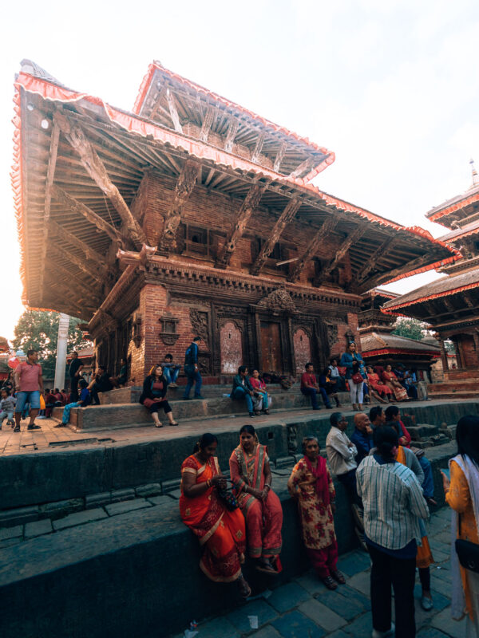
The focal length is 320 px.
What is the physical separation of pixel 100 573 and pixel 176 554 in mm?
596

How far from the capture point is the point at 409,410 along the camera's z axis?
305 inches

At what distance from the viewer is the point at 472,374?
1445 centimetres

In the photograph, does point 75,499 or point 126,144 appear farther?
point 126,144

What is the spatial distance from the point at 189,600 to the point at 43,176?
29.3ft

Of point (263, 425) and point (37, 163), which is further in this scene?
point (37, 163)

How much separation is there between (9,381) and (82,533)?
14483 millimetres

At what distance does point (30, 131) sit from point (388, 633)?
924 centimetres

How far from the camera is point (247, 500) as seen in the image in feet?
10.3

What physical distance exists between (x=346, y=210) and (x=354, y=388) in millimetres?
5630

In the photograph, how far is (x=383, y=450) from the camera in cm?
266

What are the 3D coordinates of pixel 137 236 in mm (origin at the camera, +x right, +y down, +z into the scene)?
(-2789, -2264, 8773)

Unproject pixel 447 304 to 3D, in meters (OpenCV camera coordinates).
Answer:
(9.96, -0.71, 15.34)

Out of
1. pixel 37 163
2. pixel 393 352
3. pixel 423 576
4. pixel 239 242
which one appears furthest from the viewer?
pixel 393 352

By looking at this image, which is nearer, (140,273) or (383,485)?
(383,485)

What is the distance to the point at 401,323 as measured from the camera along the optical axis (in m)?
43.0

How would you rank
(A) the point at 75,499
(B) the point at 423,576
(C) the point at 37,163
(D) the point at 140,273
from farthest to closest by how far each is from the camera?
(D) the point at 140,273
(C) the point at 37,163
(A) the point at 75,499
(B) the point at 423,576

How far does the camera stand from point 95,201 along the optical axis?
10.3 meters

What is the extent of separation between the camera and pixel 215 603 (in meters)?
2.73

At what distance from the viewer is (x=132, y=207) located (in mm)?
10805

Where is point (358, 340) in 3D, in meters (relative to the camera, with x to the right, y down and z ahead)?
(5.04, 0.93, 13.52)

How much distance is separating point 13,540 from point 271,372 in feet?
27.8

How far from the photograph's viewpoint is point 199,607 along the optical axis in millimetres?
2656
